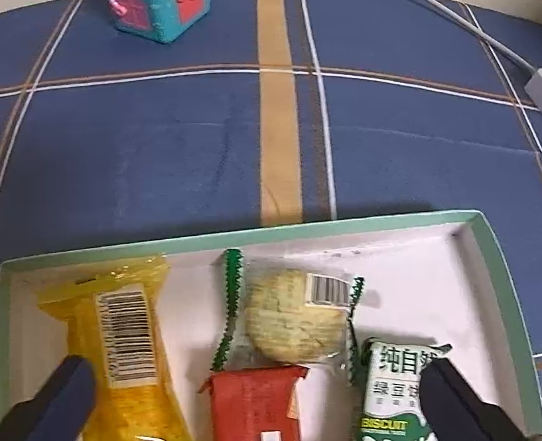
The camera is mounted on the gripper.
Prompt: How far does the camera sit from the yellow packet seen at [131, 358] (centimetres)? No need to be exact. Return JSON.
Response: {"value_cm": 16}

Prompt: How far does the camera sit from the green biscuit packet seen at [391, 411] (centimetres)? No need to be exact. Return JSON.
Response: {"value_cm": 17}

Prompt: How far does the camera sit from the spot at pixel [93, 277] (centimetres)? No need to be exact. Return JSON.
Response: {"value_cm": 20}

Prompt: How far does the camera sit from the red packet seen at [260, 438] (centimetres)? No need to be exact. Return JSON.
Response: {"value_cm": 17}

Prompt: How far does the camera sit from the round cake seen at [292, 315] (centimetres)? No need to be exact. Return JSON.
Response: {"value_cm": 20}

